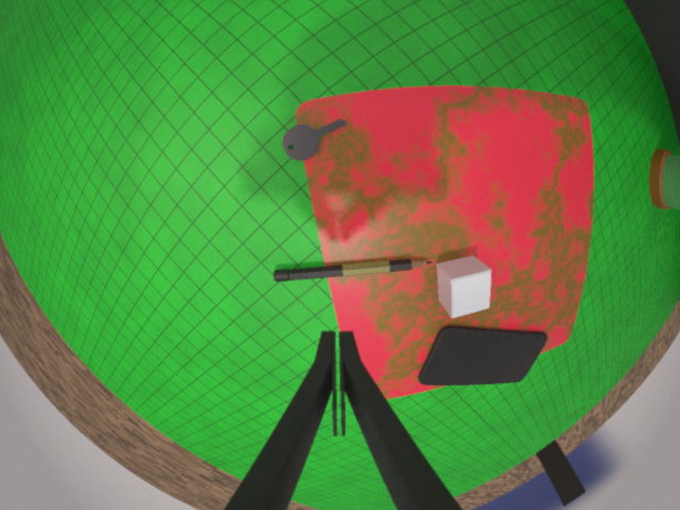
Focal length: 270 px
The distance separating the block at (x=463, y=286) and the key at (x=306, y=139) is roughly 15.4 centimeters.
The camera's distance to the phone at (x=481, y=356) is greater than its distance to point (x=200, y=173) by 5.1 centimeters.
From the camera's viewpoint, the closer of the key at (x=306, y=139) and the pencil at (x=348, y=270) is the key.
The block at (x=463, y=286) lies at roughly 17.9 centimeters from the camera.
Point (x=351, y=63) lies at roughly 16.0 centimeters from the camera.
Measured from the camera, the closer of point (x=593, y=297) and point (x=470, y=88) is point (x=470, y=88).
The distance from the camera to point (x=379, y=229) is 20.0 centimeters.
